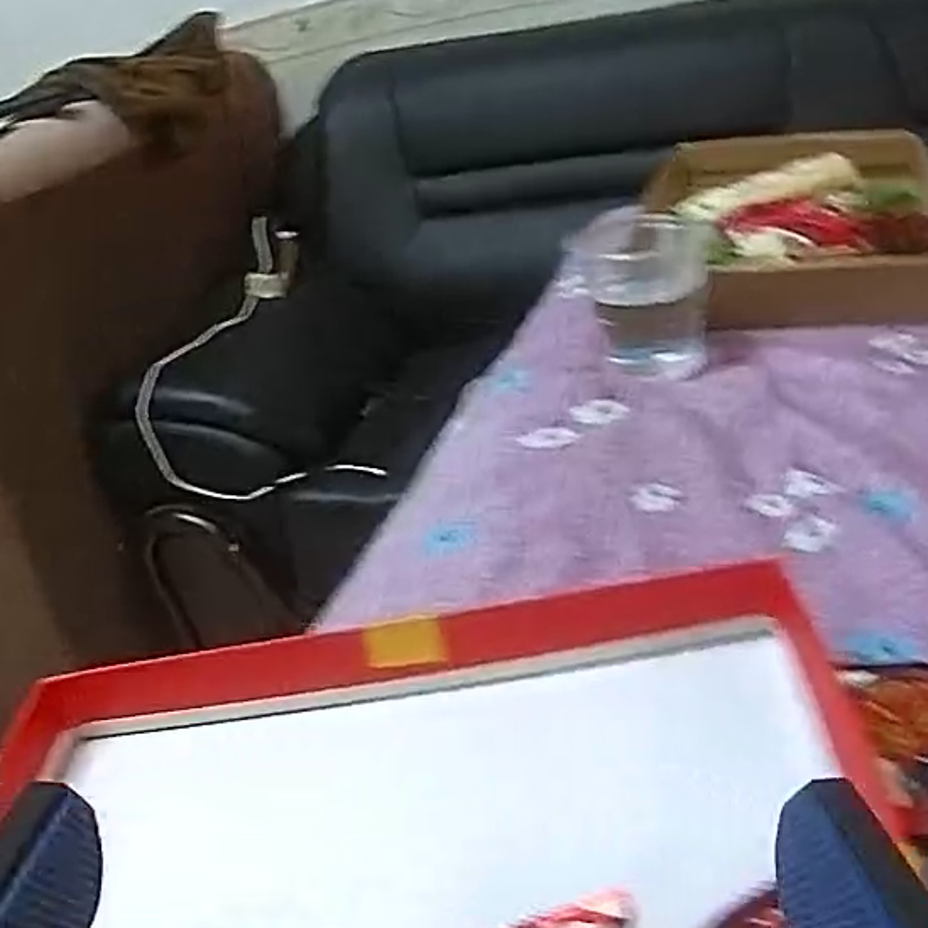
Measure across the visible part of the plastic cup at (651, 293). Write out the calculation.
Real size ≈ 6.6 cm
Edges: (585, 293), (709, 293)
Apparent size = 709 − 585 = 124 px
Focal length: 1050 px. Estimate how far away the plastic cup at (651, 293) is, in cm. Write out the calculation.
Depth = focal length × real size ÷ apparent size = 1050 × 6.6 ÷ 124 = 55.9 cm
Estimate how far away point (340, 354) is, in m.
1.519
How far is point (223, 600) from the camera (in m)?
1.499
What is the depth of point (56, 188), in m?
1.310
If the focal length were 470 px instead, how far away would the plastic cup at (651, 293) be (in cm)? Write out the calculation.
Depth = focal length × real size ÷ apparent size = 470 × 6.6 ÷ 124 = 25.0 cm
